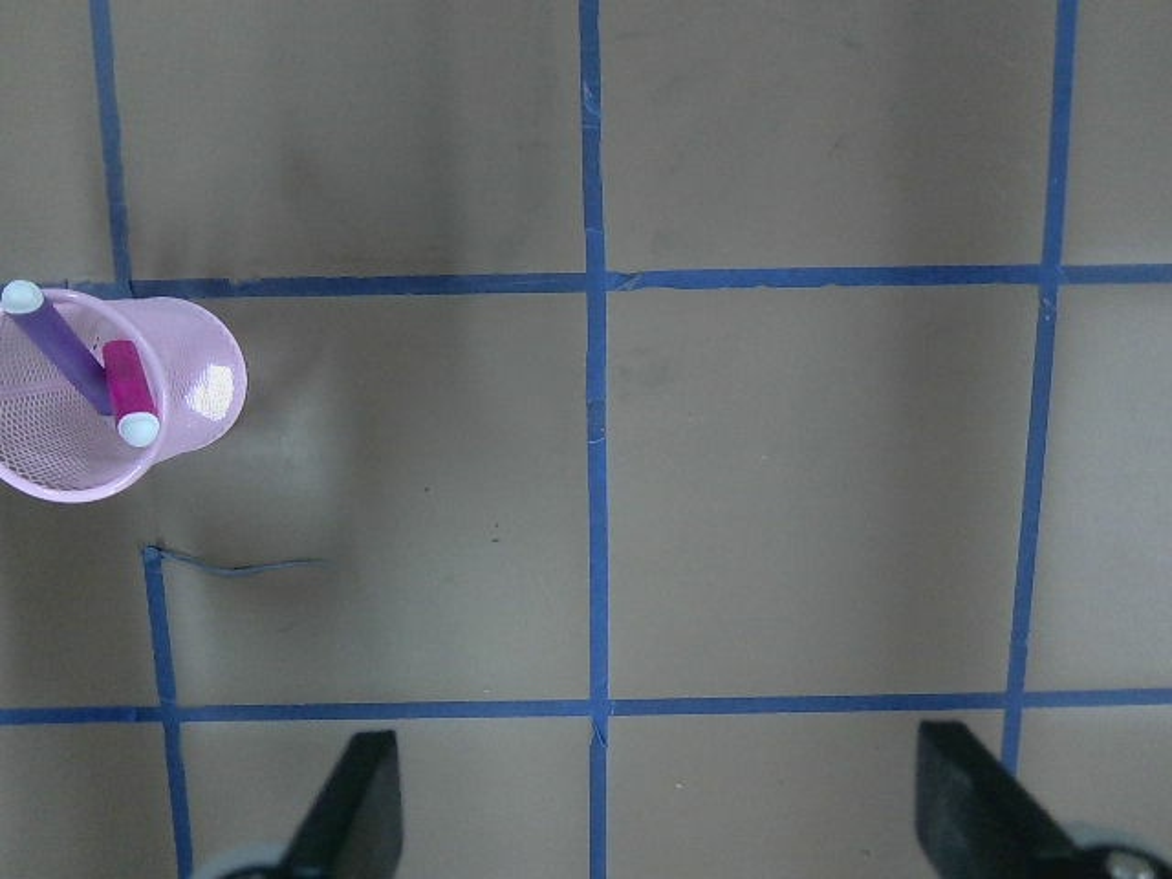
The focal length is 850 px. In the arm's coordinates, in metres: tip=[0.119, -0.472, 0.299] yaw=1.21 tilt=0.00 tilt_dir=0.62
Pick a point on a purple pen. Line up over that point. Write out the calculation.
Purple pen: at (22, 301)
Going straight down, the gripper lands at: (611, 482)
Offset right in the image ≈ -0.232 m
Offset up in the image ≈ 0.096 m
Image right, in the arm's axes = (cos(yaw), sin(yaw)) = (cos(1.21), sin(1.21)) = (0.353, 0.936)
Image up, in the arm's axes = (-sin(yaw), cos(yaw)) = (-0.936, 0.353)
Move = offset right × image right + offset up × image up = -0.232 × (0.353, 0.936) + 0.096 × (-0.936, 0.353) = (-0.172, -0.183) m
Target = tip + move = (0.119, -0.472) + (-0.172, -0.183) = (-0.053, -0.655) m
Length of the move = √((-0.172)² + (-0.183)²) = 0.251 m
Already lined up (within 0.02 m)? 0.251 ≥ 0.02, so no
